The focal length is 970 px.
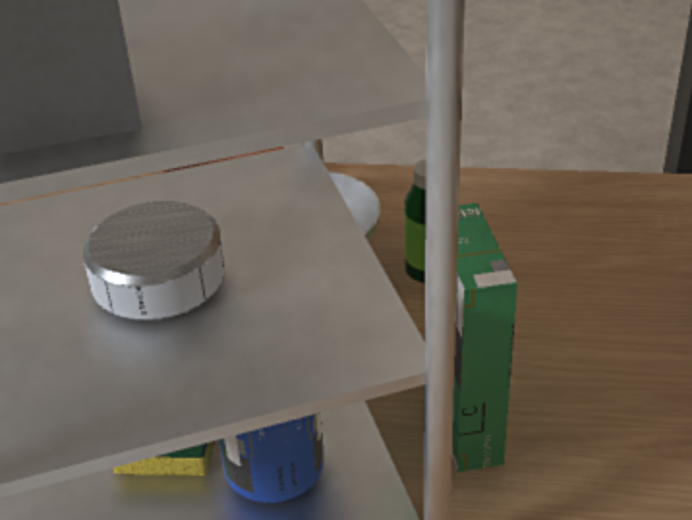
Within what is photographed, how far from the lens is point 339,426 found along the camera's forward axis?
0.752m

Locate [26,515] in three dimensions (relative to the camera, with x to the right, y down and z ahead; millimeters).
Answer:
(-227, 180, 699)

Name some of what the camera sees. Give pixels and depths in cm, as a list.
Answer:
- box [482,345]: 64.8 cm
- can [155,260]: 58.3 cm

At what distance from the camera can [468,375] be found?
66.4 cm

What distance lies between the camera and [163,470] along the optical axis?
71.7cm

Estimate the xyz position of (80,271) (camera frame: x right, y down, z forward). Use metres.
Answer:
(-0.173, 0.007, 0.634)

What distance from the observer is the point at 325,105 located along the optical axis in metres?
0.441

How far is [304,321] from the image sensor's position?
0.587m

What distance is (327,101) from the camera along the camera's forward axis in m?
0.444

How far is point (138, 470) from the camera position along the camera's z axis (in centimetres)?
71.9

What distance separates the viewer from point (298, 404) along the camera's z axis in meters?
0.534
